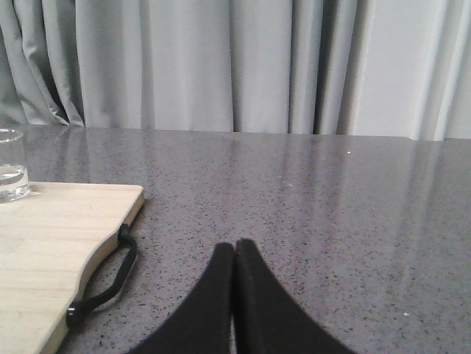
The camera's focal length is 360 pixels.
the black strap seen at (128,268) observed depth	27.4cm
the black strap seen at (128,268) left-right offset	8.2cm to the left
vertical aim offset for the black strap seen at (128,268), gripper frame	9.6cm down
